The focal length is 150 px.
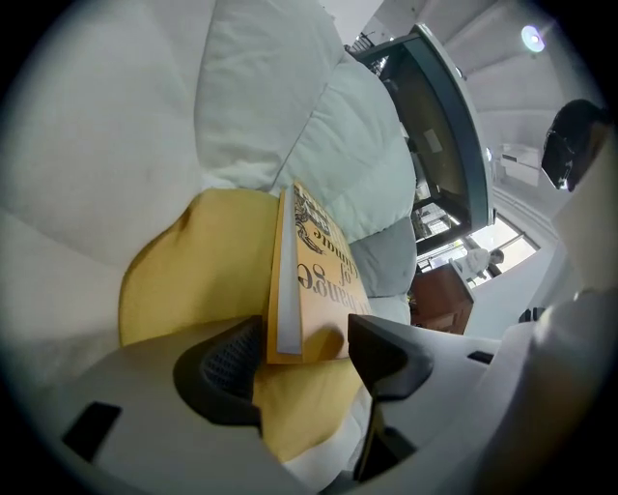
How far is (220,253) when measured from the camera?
0.100 meters

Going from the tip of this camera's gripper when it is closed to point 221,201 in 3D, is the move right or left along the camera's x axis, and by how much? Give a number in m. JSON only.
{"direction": "left", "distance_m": 0.087}

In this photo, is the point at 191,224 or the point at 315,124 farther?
the point at 315,124

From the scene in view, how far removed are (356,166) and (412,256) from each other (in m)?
0.341

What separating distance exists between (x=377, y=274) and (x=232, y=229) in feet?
1.288

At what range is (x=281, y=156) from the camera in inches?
7.63

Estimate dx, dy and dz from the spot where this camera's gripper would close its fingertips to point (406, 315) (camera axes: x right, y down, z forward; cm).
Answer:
(29.3, 16.8, 26.6)

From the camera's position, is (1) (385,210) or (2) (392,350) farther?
(1) (385,210)

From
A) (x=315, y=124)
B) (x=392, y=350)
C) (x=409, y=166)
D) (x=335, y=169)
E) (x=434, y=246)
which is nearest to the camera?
(x=392, y=350)

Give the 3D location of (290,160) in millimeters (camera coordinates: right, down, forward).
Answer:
(-30, -138, 219)

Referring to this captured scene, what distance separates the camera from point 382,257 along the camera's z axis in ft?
1.286

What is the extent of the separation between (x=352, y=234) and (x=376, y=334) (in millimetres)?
329

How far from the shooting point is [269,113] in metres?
0.135

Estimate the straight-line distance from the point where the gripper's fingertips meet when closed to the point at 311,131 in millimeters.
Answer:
253

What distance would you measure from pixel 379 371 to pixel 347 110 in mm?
334

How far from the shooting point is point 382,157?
292mm

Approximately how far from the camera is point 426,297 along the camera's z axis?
84.1 cm

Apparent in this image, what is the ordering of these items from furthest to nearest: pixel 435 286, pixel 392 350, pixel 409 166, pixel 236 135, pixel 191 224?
pixel 435 286, pixel 409 166, pixel 236 135, pixel 191 224, pixel 392 350

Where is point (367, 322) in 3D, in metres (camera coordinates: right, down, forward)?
(0.033, 0.044, 0.073)

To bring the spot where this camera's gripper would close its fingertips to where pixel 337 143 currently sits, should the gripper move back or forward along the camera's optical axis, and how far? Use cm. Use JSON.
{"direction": "forward", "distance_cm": 11.5}

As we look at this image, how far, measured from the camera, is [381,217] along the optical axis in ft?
1.189

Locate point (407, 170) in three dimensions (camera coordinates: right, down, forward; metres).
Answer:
(0.287, -0.213, 0.348)

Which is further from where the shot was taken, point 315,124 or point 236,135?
point 315,124

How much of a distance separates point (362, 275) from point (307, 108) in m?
0.392

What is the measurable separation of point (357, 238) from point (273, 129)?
1.040ft

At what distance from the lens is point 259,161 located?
0.164m

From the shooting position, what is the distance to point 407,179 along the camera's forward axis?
356mm
